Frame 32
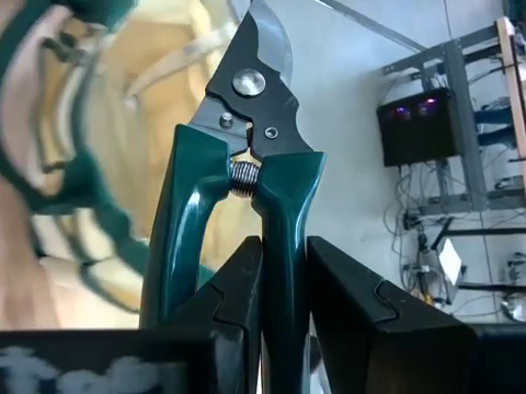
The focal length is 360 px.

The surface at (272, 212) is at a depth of 10.1 cm.
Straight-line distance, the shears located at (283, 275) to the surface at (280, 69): 7.6 cm.
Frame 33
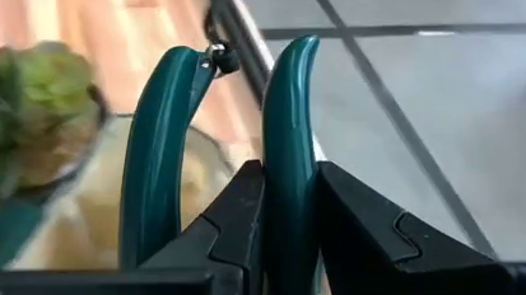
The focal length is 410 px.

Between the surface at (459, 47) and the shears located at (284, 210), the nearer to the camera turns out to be the shears located at (284, 210).
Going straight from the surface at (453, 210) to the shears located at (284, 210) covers 164.7 cm.
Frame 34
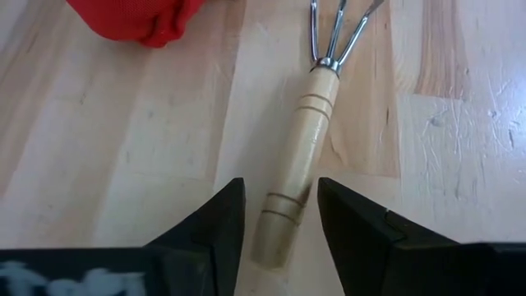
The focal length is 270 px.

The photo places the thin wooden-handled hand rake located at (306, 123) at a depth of 11.9 cm.
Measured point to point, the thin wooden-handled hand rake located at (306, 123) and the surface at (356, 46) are 6.6 cm apart.
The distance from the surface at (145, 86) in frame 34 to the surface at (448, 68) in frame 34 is 16.6 cm.
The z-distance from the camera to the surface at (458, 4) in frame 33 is 244.7 cm.
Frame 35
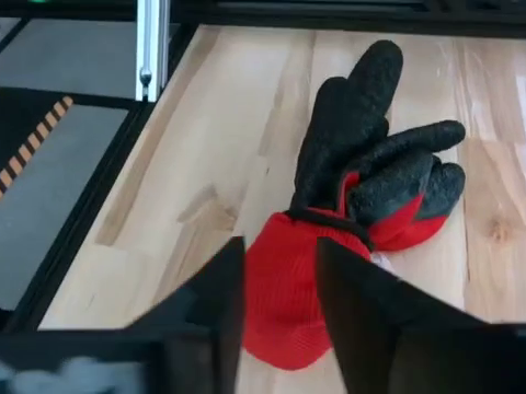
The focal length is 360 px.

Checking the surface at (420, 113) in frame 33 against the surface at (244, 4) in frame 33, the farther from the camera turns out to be the surface at (420, 113) in frame 33.
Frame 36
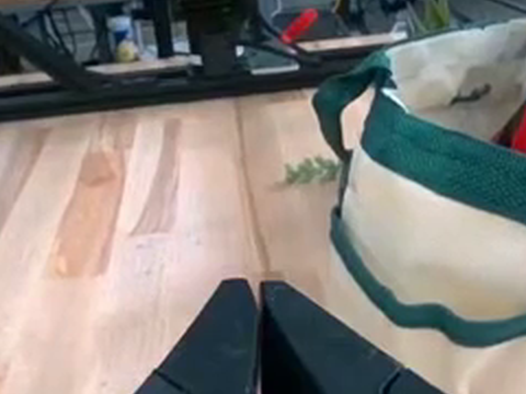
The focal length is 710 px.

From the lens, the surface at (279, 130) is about 65.4 cm away.
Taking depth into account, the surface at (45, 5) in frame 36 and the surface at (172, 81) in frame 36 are 101.1 cm apart.
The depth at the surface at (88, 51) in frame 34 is 14.2 cm.
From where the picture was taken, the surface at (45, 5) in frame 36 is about 161.9 cm away.
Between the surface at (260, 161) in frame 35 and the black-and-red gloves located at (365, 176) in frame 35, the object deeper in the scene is the surface at (260, 161) in frame 35.
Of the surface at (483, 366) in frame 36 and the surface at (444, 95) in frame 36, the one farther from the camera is the surface at (444, 95) in frame 36.
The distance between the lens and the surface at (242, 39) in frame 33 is 42.5 cm.
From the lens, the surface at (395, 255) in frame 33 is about 6.3 cm away.
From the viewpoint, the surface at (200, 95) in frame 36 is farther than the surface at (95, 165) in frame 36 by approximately 13.4 cm.
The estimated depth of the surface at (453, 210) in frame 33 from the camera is 156.7 cm.
